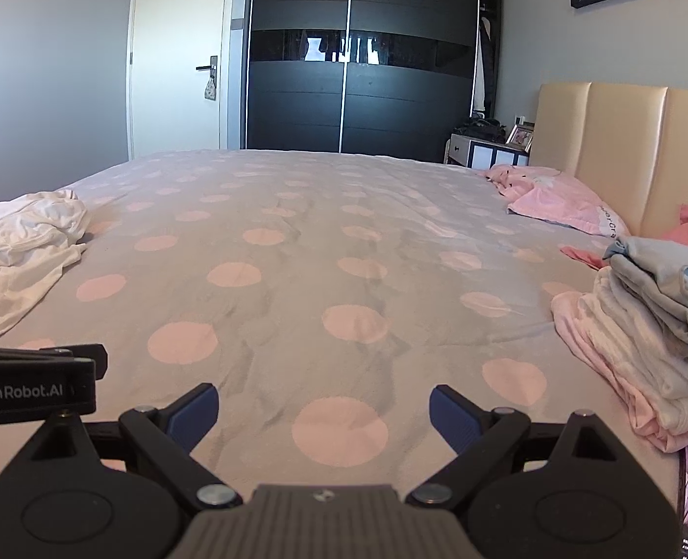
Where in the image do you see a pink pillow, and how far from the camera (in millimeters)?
(562,202), 873 millimeters

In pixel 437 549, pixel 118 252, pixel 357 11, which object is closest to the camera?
pixel 437 549

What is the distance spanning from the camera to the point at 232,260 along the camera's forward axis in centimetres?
47.3

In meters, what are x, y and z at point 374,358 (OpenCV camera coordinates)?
(0.027, 0.070, 0.322)

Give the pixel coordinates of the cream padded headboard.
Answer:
(626, 157)

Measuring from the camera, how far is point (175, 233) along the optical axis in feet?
1.785

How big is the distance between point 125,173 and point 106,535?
125.2 cm

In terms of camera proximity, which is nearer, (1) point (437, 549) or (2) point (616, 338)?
(1) point (437, 549)

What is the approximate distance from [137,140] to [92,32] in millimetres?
865

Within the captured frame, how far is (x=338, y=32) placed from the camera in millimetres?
1899

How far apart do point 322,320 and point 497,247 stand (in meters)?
0.402

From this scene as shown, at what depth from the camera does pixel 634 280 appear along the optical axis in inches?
10.58

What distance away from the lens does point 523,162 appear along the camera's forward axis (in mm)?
1510

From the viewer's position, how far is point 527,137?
59.10 inches

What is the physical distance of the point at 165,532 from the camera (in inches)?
1.54

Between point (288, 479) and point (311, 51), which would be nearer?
point (288, 479)

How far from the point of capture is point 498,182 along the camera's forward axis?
1.160 meters

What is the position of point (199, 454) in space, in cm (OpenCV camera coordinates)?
(-9.6, 11.7, 21.2)

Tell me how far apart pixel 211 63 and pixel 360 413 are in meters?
2.335
